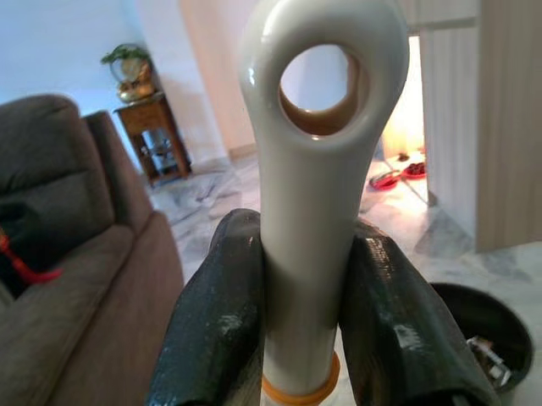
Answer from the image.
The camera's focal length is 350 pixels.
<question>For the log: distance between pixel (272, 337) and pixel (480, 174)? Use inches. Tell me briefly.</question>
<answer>Just about 48.8 inches.</answer>
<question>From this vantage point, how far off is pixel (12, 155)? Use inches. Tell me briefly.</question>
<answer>Depth: 35.0 inches.</answer>
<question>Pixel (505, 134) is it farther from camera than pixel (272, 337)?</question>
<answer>yes</answer>
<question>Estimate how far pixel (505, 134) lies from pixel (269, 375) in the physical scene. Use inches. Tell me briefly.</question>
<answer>Just about 47.9 inches.</answer>
